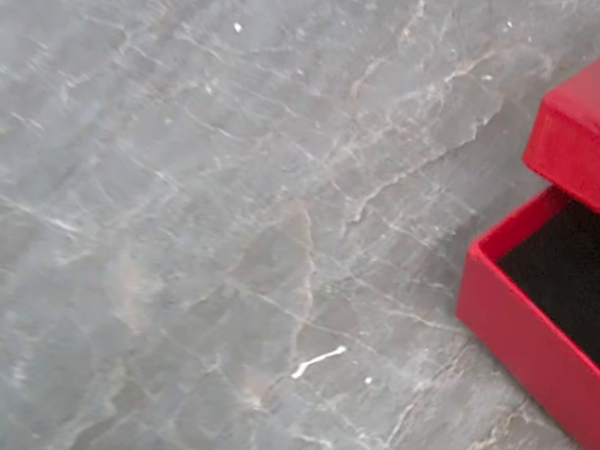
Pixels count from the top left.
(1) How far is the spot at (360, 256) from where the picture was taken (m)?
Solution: 0.197 meters
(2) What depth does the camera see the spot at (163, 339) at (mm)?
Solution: 192 millimeters
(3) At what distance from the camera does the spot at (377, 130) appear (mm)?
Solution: 221 millimeters
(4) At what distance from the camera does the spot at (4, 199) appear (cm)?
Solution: 22.4 centimeters
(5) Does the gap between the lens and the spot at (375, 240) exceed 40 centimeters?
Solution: nope
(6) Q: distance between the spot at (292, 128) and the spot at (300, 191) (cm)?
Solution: 2.4 centimeters
